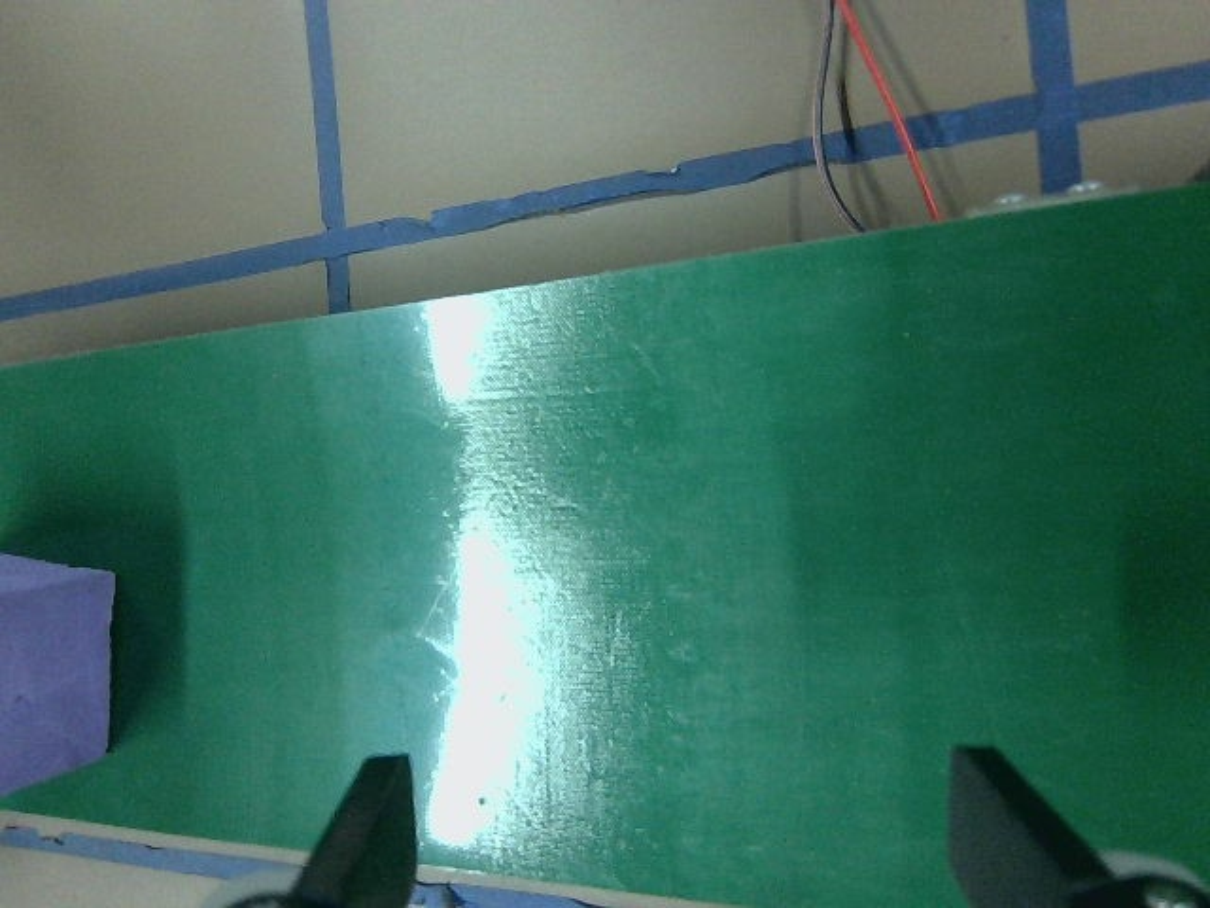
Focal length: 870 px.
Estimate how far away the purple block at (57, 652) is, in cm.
26.4
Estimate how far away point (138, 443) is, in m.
0.264
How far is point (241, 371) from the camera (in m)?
0.249
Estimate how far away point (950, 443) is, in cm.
18.4
